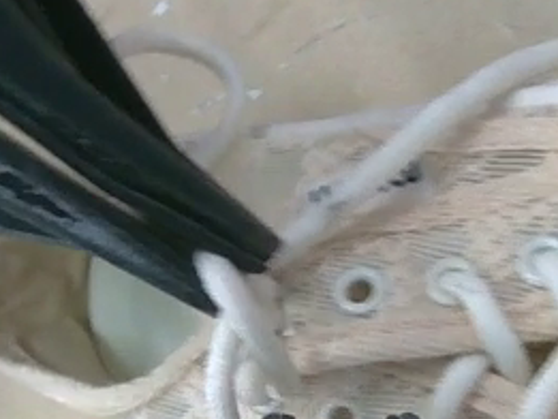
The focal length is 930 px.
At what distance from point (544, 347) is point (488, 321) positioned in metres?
0.010

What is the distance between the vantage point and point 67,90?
0.457 ft

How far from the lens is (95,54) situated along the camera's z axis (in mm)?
178

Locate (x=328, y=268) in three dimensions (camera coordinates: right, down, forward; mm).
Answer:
(9, 10, 162)

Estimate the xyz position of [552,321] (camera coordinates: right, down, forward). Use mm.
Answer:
(43, 18, 142)

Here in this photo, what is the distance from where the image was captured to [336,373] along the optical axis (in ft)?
0.519

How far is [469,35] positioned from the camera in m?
0.225

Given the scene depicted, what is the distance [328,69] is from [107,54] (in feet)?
0.301

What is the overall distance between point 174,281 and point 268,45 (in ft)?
0.469

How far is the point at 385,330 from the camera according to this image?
5.98 inches

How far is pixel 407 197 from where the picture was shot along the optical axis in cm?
16.3

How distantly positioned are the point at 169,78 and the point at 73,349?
101 millimetres

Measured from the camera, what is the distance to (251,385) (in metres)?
0.153

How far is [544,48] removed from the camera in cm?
17.1

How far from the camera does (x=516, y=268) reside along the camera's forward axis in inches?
5.84

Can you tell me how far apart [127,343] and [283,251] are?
10.2 centimetres

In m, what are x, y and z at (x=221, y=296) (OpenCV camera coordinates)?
(-0.009, 0.014, 0.145)

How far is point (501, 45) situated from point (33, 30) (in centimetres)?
11.8
